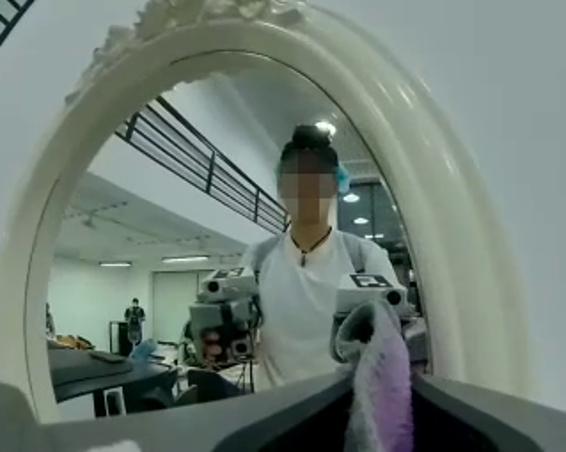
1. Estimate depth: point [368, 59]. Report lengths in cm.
16.0 cm or so.
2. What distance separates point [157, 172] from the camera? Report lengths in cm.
The depth is 338.9 cm.
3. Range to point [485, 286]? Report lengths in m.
The depth is 0.102 m.
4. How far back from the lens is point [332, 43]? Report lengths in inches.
Roughly 6.9 in from the viewpoint.
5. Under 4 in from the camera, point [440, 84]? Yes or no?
no
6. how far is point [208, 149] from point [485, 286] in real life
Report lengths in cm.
That's roughly 461.9 cm.
